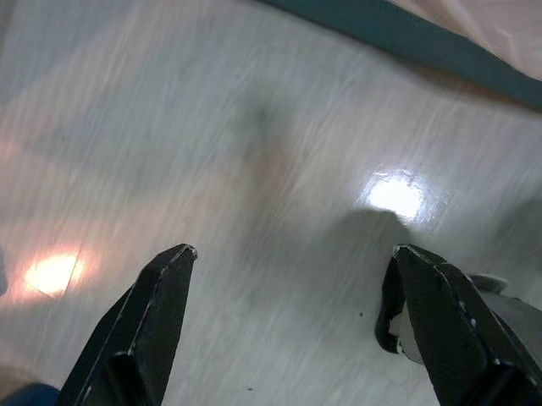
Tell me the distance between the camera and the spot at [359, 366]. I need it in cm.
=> approx. 64 centimetres
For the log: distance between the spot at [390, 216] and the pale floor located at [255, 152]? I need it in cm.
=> approx. 27 centimetres
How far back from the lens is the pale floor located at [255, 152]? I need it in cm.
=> approx. 65 centimetres
